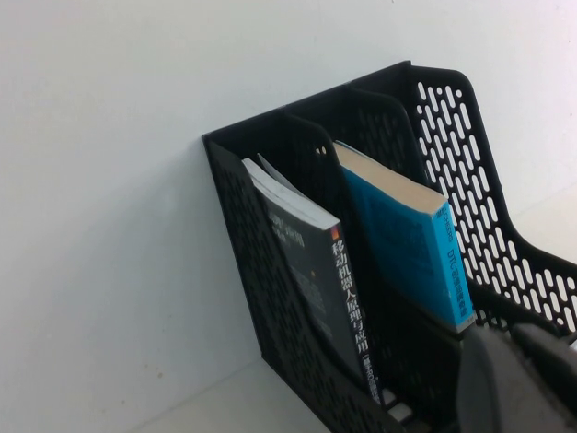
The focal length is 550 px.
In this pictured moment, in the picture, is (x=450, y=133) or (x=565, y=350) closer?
(x=565, y=350)

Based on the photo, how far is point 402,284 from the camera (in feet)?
1.63

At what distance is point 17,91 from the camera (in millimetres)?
449

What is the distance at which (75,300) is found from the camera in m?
0.52

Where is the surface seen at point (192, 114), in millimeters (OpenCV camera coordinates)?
(-91, -97, 530)

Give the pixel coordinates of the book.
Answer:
(409, 235)

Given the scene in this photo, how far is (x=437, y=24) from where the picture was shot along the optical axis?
2.139 feet

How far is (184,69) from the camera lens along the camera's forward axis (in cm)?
51.4

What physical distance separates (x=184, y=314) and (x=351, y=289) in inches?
9.41

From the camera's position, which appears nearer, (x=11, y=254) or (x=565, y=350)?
(x=565, y=350)

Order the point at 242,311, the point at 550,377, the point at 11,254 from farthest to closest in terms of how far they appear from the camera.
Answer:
1. the point at 242,311
2. the point at 11,254
3. the point at 550,377

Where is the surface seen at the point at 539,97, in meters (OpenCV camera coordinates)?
(0.349, -0.166, 0.784)

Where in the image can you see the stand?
(454, 134)

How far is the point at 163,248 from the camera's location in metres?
0.55

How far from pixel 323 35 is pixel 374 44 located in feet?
0.22

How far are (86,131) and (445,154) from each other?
0.38 m

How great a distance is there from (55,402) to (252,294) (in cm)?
21.7

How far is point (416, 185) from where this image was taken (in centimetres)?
45.1

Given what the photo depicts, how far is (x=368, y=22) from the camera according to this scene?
0.60 meters
